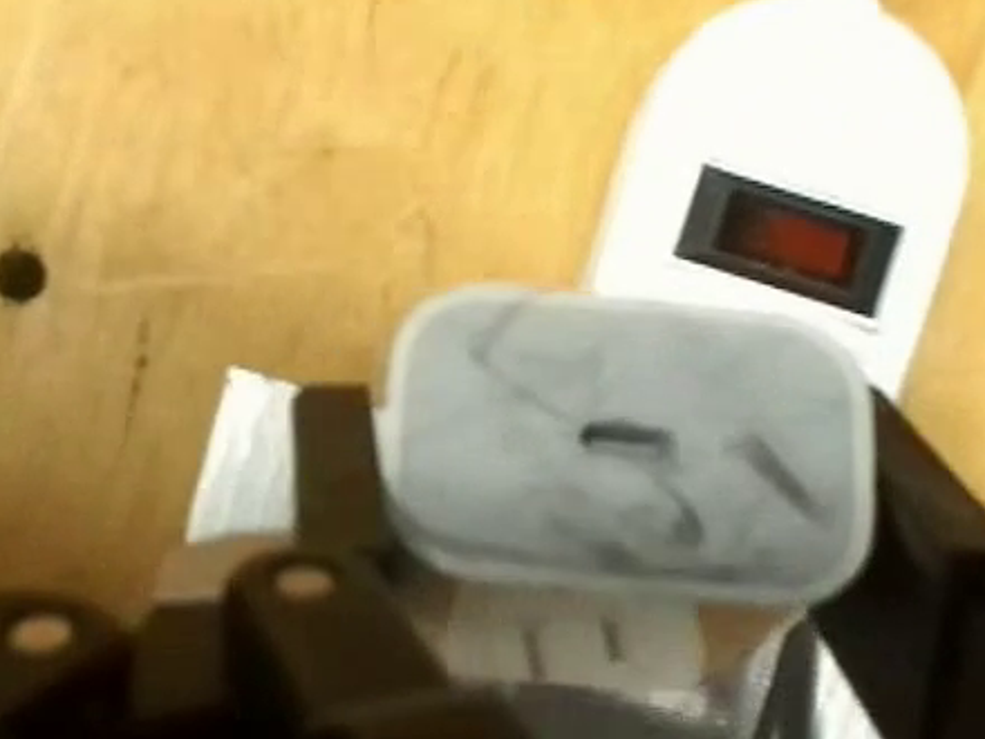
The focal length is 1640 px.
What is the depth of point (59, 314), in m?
0.28
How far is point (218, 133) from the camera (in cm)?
28.2
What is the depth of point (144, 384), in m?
0.28
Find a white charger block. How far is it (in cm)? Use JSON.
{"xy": [623, 435], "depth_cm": 14.2}
